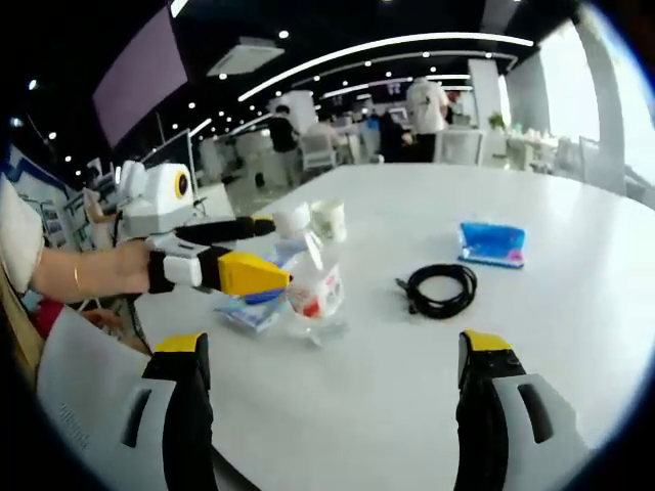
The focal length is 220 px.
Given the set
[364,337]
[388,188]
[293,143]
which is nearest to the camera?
[364,337]

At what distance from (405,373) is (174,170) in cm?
30.2

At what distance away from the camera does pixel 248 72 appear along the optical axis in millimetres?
2653

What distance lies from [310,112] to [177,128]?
3.36 meters

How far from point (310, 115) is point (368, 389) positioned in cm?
563.1

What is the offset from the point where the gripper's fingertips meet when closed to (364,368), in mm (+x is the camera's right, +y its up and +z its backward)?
(25, -83, -78)

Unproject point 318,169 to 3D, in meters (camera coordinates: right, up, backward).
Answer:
(-0.190, 1.055, -3.048)

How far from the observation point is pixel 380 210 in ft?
1.82

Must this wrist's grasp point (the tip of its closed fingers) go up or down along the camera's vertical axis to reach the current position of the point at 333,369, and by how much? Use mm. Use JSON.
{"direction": "down", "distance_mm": 88}

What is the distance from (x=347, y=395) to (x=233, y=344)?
0.18 metres

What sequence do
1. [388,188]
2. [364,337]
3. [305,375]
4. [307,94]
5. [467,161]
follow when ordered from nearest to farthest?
[305,375] < [364,337] < [388,188] < [467,161] < [307,94]

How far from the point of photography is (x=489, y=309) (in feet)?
0.72

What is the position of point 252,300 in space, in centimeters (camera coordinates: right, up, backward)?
(-12.9, -9.6, -32.8)

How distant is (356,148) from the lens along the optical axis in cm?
349.4

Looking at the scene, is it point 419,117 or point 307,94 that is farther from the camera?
point 307,94

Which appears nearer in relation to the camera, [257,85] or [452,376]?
[452,376]

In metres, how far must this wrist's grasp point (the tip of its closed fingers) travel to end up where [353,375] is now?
0.12

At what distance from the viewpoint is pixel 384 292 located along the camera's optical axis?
30.5cm

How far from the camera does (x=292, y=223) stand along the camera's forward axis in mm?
168

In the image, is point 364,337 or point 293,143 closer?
point 364,337

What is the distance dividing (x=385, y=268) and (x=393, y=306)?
0.08m

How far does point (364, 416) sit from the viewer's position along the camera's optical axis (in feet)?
0.51

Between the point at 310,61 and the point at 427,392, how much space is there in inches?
194.03

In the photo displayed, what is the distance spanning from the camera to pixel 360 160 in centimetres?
361.6

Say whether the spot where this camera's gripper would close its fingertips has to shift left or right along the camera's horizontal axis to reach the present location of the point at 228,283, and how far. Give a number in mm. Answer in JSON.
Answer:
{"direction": "left", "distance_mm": 80}

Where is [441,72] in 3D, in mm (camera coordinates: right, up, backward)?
(2739, 4232, -3650)

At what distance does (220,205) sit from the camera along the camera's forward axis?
6.232ft
